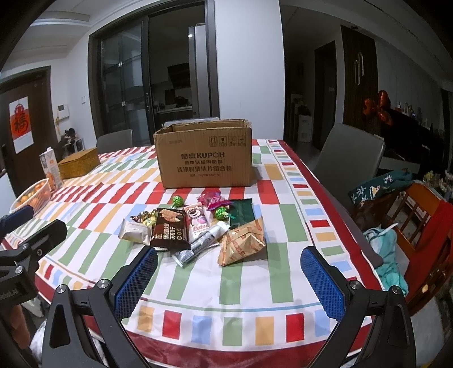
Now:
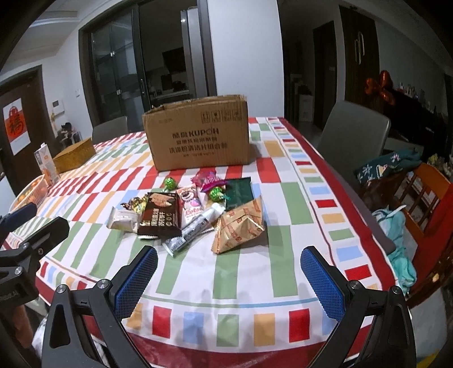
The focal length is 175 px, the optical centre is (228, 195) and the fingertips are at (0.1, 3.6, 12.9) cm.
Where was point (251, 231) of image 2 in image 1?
[254, 246]
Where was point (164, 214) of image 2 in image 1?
[174, 229]
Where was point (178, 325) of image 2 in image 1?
[187, 327]
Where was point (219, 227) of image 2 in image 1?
[225, 242]
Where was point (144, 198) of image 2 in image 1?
[153, 213]
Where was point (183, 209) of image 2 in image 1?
[190, 225]
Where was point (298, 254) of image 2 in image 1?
[296, 258]
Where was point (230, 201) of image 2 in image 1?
[234, 220]
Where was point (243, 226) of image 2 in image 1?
[247, 242]
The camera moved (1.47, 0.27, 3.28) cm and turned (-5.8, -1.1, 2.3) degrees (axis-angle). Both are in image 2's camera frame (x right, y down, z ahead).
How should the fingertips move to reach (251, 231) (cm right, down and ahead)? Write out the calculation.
Match in image 1: (254, 246)
Lens distortion: small
Without the rotation = (254, 246) rotated by (5.8, 1.1, -2.3) degrees = (258, 226)
Shift in x = 258 - 251 = 7 px, too small to triangulate
Estimated depth ≈ 20.7 cm
Right of the camera ≈ 2.8 cm
Down from the camera ≈ 4.4 cm
From the fingertips = (right, down, depth) - fingertips = (2.8, 4.4, 20.7) - (0.1, 3.6, 12.9) = (2.7, 0.8, 7.8) cm
Between the fingers? no
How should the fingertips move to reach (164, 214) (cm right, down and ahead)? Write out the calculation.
Match in image 1: (174, 229)
Lens distortion: too large to triangulate
Estimated depth ≈ 25.3 cm
Right of the camera ≈ -9.8 cm
Down from the camera ≈ 2.9 cm
From the fingertips = (right, down, depth) - fingertips = (-9.8, 2.9, 25.3) - (0.1, 3.6, 12.9) = (-9.9, -0.7, 12.4) cm
Between the fingers? no
